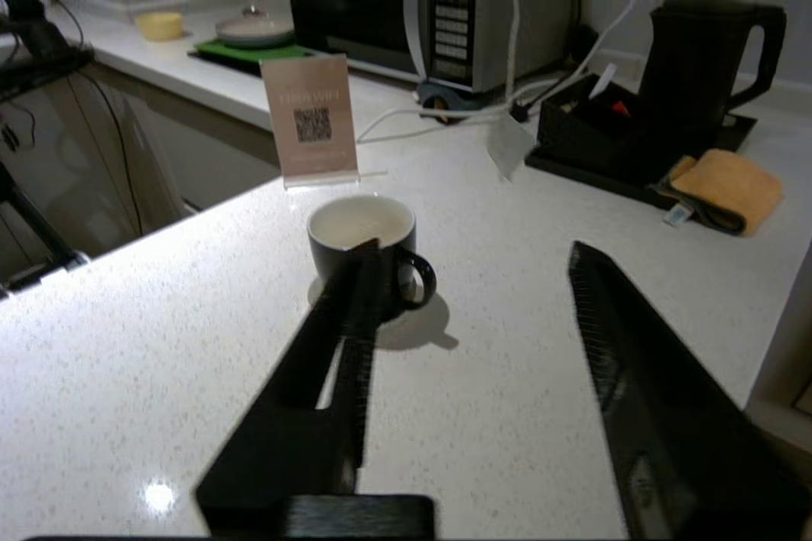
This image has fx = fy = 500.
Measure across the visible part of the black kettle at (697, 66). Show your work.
Actual span ≈ 18.7 cm
Opposite edges: (648, 59), (772, 78)
Apparent span = √((772 − 648)² + (78 − 59)²) = 125 px
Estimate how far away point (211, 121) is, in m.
1.056
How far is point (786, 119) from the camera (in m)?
0.830
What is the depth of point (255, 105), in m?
0.896
